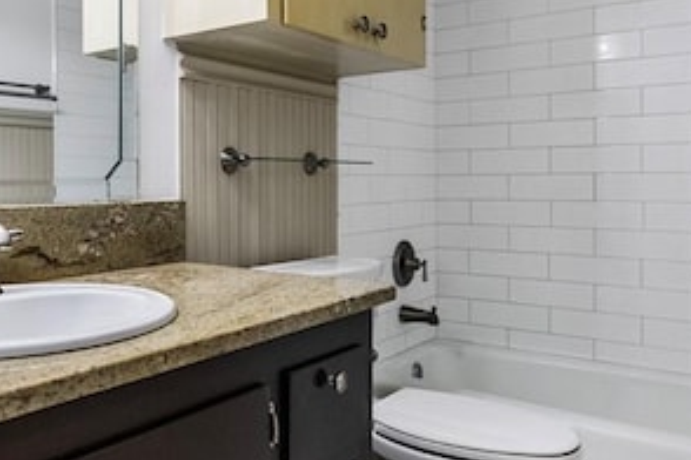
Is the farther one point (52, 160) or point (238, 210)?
point (238, 210)

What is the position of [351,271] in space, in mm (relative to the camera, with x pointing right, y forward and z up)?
(1, 1856, -100)

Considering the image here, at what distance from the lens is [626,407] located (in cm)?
257

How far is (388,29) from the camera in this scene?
1759mm

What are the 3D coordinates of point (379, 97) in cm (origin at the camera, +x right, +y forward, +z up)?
(10, 245, 47)

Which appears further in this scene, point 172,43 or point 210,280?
point 172,43

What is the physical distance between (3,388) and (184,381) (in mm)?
258

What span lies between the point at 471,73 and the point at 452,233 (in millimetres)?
637

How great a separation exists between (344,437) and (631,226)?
177 cm

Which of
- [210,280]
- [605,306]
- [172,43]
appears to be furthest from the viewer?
[605,306]

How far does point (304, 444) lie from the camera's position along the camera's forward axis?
1058mm

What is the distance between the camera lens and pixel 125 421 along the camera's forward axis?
0.73 meters

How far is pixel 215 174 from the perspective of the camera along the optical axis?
5.38 feet

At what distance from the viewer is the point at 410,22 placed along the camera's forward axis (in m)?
1.87

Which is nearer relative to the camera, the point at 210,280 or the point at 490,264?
the point at 210,280

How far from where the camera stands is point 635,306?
263cm

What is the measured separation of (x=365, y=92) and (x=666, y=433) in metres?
1.31

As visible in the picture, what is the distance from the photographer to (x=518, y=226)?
9.16ft

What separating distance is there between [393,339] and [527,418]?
71cm

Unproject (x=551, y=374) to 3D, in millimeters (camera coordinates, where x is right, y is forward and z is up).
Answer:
(673, 2660, -482)

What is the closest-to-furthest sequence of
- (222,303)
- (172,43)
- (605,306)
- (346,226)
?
(222,303), (172,43), (346,226), (605,306)

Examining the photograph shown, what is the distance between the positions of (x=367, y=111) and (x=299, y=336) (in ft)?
4.80

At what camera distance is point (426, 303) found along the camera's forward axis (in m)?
2.82
